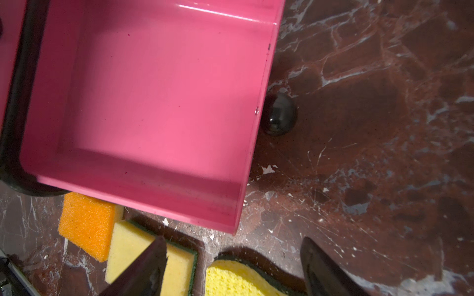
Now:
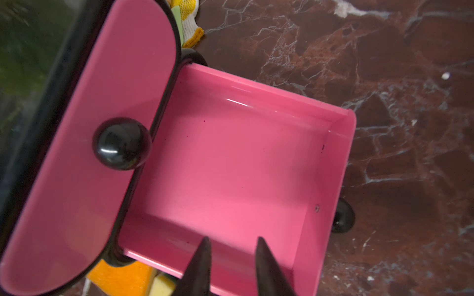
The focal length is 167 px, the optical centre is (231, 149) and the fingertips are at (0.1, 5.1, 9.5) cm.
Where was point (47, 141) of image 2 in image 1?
out of view
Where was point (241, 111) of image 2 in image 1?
[170, 16]
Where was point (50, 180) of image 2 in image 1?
out of view
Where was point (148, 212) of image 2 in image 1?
[79, 146]
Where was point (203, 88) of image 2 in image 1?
out of view
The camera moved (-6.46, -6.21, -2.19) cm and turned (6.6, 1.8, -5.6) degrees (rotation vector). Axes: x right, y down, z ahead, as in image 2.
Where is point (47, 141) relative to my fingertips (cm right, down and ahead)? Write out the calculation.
In image 1: out of view, so can't triangulate
Estimated depth ≈ 7.8 cm
Right of the camera = (x − centre x) × depth / focal length = (47 − 231) × 7.8 / 167 = -8.6 cm
Down from the camera = (y − centre y) × depth / focal length = (141 − 149) × 7.8 / 167 = -0.4 cm
Offset = (right, down, depth) − fingertips = (-8.6, -0.4, 7.8) − (0.1, 5.1, 9.5) = (-8.7, -5.5, -1.7) cm
Between the fingers? no
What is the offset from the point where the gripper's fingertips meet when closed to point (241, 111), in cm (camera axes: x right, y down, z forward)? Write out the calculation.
In image 1: (170, 16)
Lens distortion: small
Corrected for the turn = (170, 16) rotated by (-6.6, -1.8, 5.6) degrees = (181, 39)
Disparity in y = 39 − 111 = -72 px
Pixels from centre = 39 − 149 = -110 px
Depth = (focal length × move down − pixels from centre × move ahead) / disparity = (167 × (-6.21) − (-110) × (-2.19)) / (-72) = (-1037.07 − 240.9) / (-72) = -1277.97 / (-72) = 17.7 cm
Right of the camera ≈ 1.1 cm
Down from the camera ≈ -3.8 cm
Offset = (right, down, depth) − fingertips = (1.1, -3.8, 17.7) − (0.1, 5.1, 9.5) = (1.0, -8.9, 8.2) cm
Between the fingers? no
